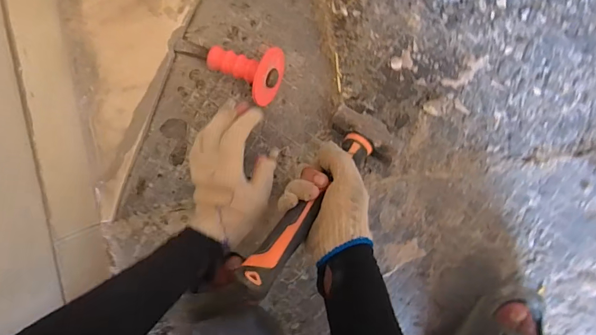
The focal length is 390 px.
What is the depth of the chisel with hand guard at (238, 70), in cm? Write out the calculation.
Opposite edges: (179, 40), (272, 101)
Actual span ≈ 15.6 cm
Span in pixels = √((272 - 179)² + (101 - 40)²) = 111 px
Distance = focal length × actual span / span in pixels = 390 × 15.6 / 111 = 54.8 cm
